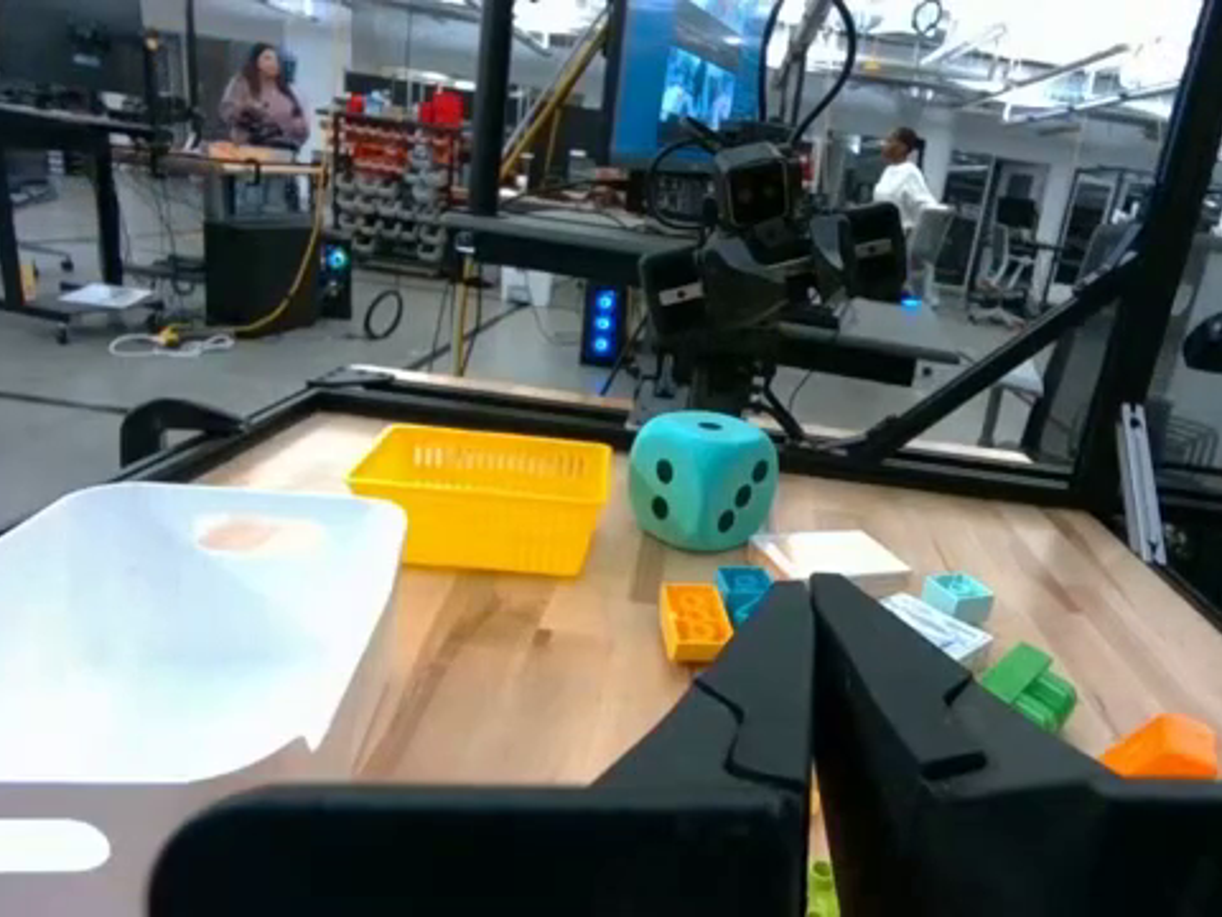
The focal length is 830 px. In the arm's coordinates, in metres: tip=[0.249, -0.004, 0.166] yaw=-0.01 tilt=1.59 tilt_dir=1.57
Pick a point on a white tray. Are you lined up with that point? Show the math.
White tray: at (148, 645)
Going straight down, the gripper lands: below the image
Gap right in the image ≈ -0.253 m
Gap up in the image ≈ 0.228 m
Image right, in the arm's axes = (cos(yaw), sin(yaw)) = (cos(-0.01), sin(-0.01)) = (1.000, -0.010)
Image up, in the arm's axes = (-sin(yaw), cos(yaw)) = (0.010, 1.000)
Move = gap right × image right + gap up × image up = -0.253 × (1.000, -0.010) + 0.228 × (0.010, 1.000) = (-0.251, 0.231) m
Target = tip + move = (0.249, -0.004) + (-0.251, 0.231) = (-0.002, 0.227) m
Length of the move = √((-0.251)² + 0.231²) = 0.341 m
Lined up (within 0.02 m)? 0.341 ≥ 0.02, so no
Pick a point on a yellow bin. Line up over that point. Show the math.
Yellow bin: at (500, 495)
Going straight down, the gripper lands: below the image
Gap right in the image ≈ -0.127 m
Gap up in the image ≈ 0.351 m
Image right, in the arm's axes = (cos(yaw), sin(yaw)) = (cos(-0.01), sin(-0.01)) = (1.000, -0.010)
Image up, in the arm's axes = (-sin(yaw), cos(yaw)) = (0.010, 1.000)
Move = gap right × image right + gap up × image up = -0.127 × (1.000, -0.010) + 0.351 × (0.010, 1.000) = (-0.123, 0.352) m
Target = tip + move = (0.249, -0.004) + (-0.123, 0.352) = (0.126, 0.348) m
Length of the move = √((-0.123)² + 0.352²) = 0.373 m
Already lined up (within 0.02 m)? 0.373 ≥ 0.02, so no
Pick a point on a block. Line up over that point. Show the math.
Block: at (1167, 752)
Going straight down, the gripper lands: below the image
Gap right in the image ≈ 0.178 m
Gap up in the image ≈ 0.168 m
Image right, in the arm's axes = (cos(yaw), sin(yaw)) = (cos(-0.01), sin(-0.01)) = (1.000, -0.010)
Image up, in the arm's axes = (-sin(yaw), cos(yaw)) = (0.010, 1.000)
Move = gap right × image right + gap up × image up = 0.178 × (1.000, -0.010) + 0.168 × (0.010, 1.000) = (0.180, 0.166) m
Target = tip + move = (0.249, -0.004) + (0.180, 0.166) = (0.429, 0.162) m
Length of the move = √(0.180² + 0.166²) = 0.245 m
Already lined up (within 0.02 m)? 0.245 ≥ 0.02, so no
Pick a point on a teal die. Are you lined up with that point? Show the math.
Teal die: at (703, 462)
Going straight down, the gripper lands: below the image
Gap right in the image ≈ -0.011 m
Gap up in the image ≈ 0.425 m
Image right, in the arm's axes = (cos(yaw), sin(yaw)) = (cos(-0.01), sin(-0.01)) = (1.000, -0.010)
Image up, in the arm's axes = (-sin(yaw), cos(yaw)) = (0.010, 1.000)
Move = gap right × image right + gap up × image up = -0.011 × (1.000, -0.010) + 0.425 × (0.010, 1.000) = (-0.007, 0.425) m
Target = tip + move = (0.249, -0.004) + (-0.007, 0.425) = (0.242, 0.421) m
Length of the move = √((-0.007)² + 0.425²) = 0.425 m
Lined up (within 0.02 m)? 0.425 ≥ 0.02, so no
